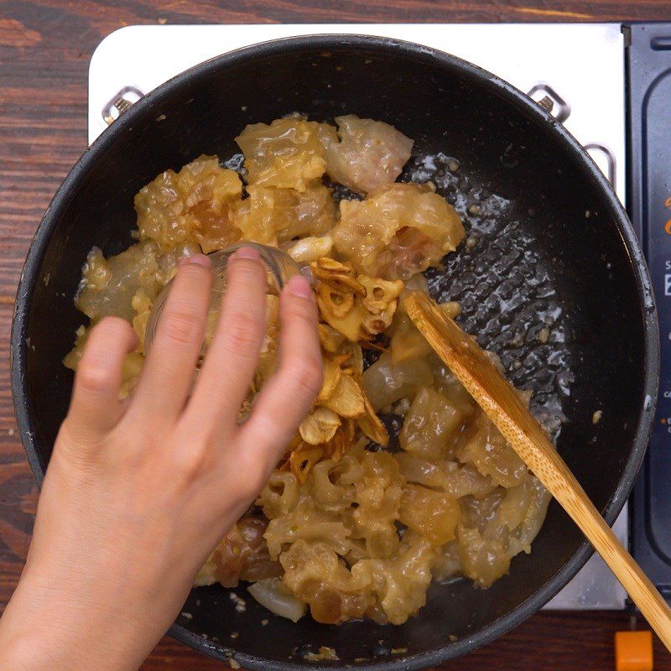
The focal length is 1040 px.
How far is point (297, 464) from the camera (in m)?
0.44
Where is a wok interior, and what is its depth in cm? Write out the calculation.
Location: (486, 169)
Opposite edges: (168, 93), (612, 491)
Apparent span = sqrt((612 - 168)^2 + (491 - 93)^2) = 596 px
Physical span ≈ 26.1 cm
Depth = focal length * physical span / apparent span = 1040 * 26.1 / 596 = 45.5 cm
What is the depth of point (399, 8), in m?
0.48
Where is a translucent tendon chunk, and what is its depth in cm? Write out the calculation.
Location: (397, 231)
Opposite edges: (333, 237), (460, 222)
Apparent span = sqrt((460 - 333)^2 + (237 - 222)^2) = 128 px
Physical span ≈ 5.7 cm
Depth = focal length * physical span / apparent span = 1040 * 5.7 / 128 = 46.3 cm
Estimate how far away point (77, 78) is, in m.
0.48
